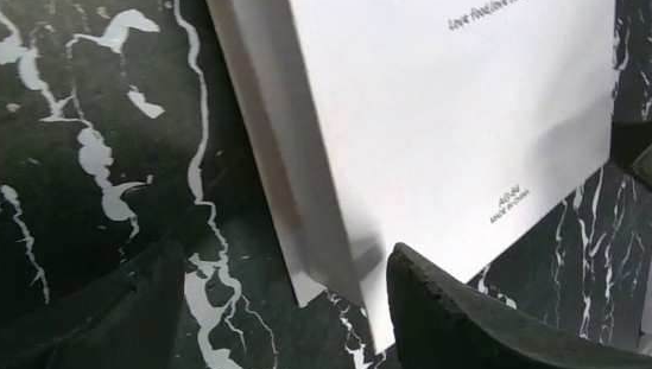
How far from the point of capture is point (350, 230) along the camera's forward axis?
14.5 cm

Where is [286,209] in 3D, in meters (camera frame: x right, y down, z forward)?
(-0.014, 0.009, 0.181)

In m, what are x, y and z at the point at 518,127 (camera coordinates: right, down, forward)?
(0.068, -0.020, 0.187)

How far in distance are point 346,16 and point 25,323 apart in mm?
95

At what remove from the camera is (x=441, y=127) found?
0.158m

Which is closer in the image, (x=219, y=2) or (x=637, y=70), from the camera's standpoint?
(x=219, y=2)

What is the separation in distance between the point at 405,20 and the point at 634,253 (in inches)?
15.24

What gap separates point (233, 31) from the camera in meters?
0.141

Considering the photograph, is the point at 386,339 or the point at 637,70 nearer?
the point at 386,339

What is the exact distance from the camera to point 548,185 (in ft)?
0.689

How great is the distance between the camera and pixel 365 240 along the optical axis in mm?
148

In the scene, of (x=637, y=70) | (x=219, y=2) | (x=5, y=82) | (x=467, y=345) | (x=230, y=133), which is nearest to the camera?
(x=467, y=345)

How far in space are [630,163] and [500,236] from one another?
3.84 inches

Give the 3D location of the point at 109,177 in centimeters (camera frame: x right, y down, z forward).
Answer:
(-6.0, -0.2, 13.9)

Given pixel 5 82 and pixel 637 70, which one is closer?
pixel 5 82

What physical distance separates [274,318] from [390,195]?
7.3cm

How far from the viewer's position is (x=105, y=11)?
0.421 ft

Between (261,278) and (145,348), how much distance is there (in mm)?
76

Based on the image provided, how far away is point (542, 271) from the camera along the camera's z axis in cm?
33.0

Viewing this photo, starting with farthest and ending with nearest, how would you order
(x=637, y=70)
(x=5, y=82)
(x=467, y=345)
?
(x=637, y=70), (x=5, y=82), (x=467, y=345)

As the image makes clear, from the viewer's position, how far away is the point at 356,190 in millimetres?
142

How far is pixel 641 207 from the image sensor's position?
1.368 ft
